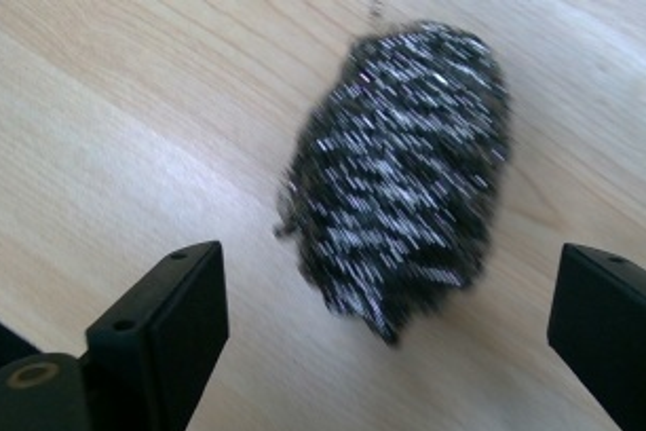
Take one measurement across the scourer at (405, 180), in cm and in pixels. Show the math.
Physical size ≈ 4.4 cm
Edge pixels: (296, 149), (495, 206)
Size in the image = √((495 − 296)² + (206 − 149)²) = 207 px
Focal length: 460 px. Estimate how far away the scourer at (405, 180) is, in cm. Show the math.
Depth = focal length × physical size / size in the image = 460 × 4.4 / 207 = 9.8 cm
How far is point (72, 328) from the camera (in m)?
0.162
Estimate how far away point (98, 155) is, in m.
0.149
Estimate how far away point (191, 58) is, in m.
0.139
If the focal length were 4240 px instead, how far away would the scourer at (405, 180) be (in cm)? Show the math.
Depth = focal length × physical size / size in the image = 4240 × 4.4 / 207 = 90.1 cm
